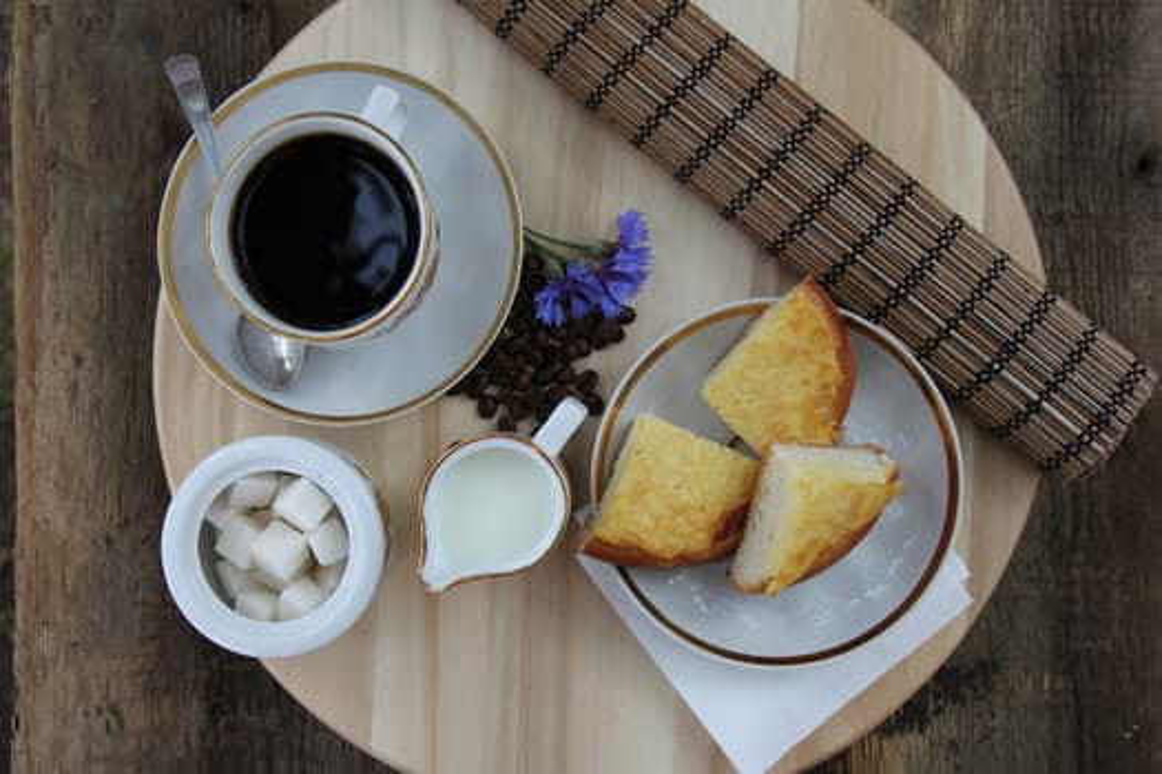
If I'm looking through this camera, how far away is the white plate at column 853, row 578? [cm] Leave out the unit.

76.0

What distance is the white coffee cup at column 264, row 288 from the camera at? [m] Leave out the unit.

0.711

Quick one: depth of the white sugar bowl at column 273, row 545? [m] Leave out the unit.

0.726

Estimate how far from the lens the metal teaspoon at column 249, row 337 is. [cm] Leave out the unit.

74.4

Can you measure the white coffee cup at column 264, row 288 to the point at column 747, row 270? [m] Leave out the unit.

0.214

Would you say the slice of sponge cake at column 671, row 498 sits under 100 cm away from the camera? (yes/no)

yes

